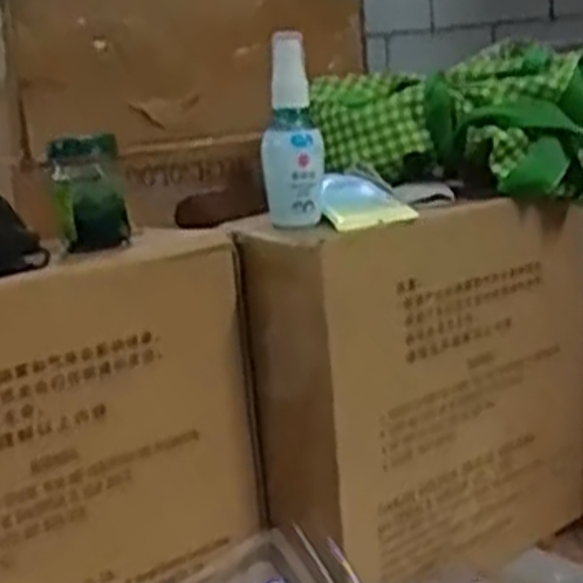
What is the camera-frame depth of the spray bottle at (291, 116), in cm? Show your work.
Opposite edges: (292, 31), (292, 228)
Actual size across the line of sight ≈ 12.4 cm
Size in the image = 228 - 31 = 197 px
Focal length ≈ 1050 px
Distance from the camera = focal length · actual size / size in the image = 1050 · 12.4 / 197 = 66.1 cm
